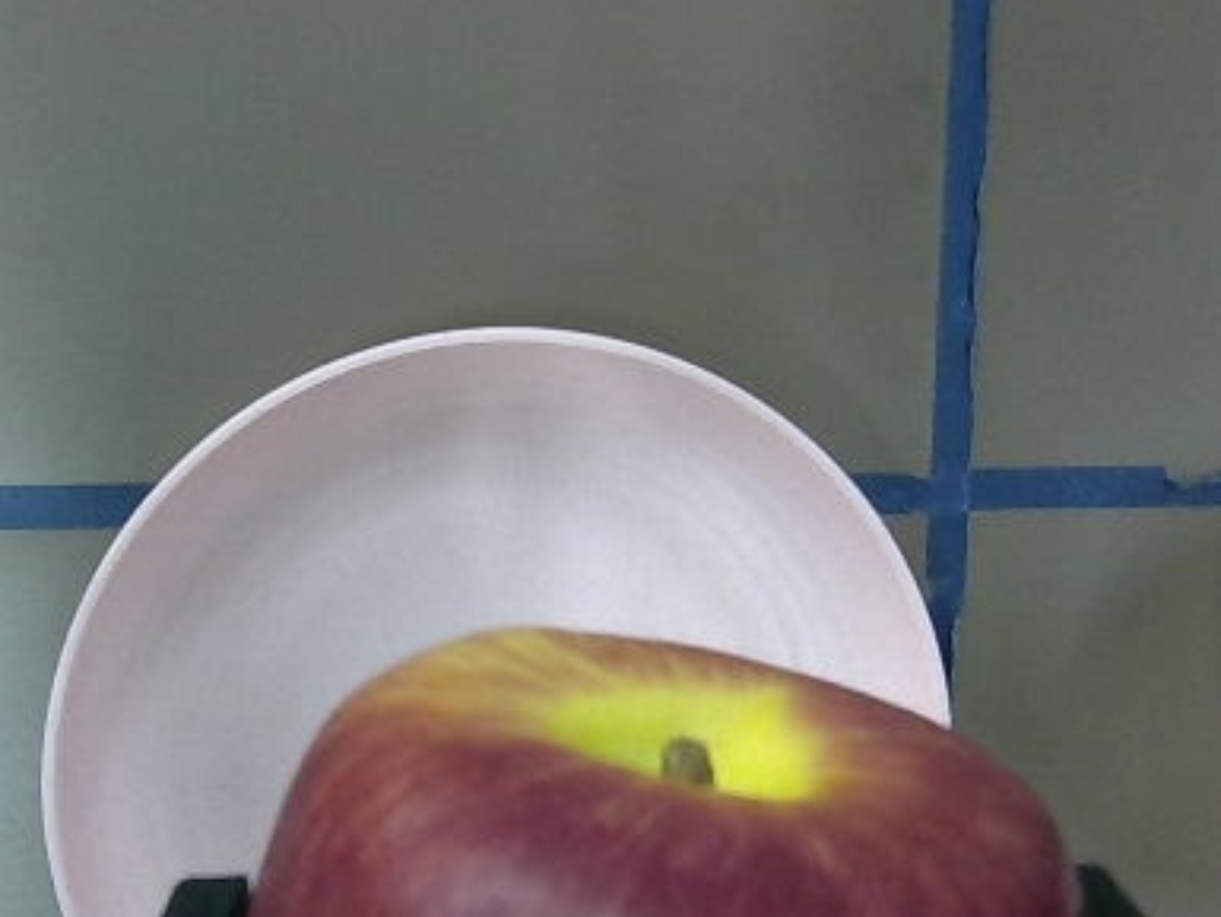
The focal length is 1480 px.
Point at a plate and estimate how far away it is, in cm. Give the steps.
Location: (436, 487)
Edges: (44, 739), (842, 474)
Size in pixels = √((842 - 44)² + (739 - 474)²) = 841 px
Actual size ≈ 17.5 cm
Depth = focal length · actual size / size in pixels = 1480 · 17.5 / 841 = 30.8 cm
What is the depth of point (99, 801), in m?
0.32
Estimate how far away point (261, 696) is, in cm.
33.2
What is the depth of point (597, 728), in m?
0.13
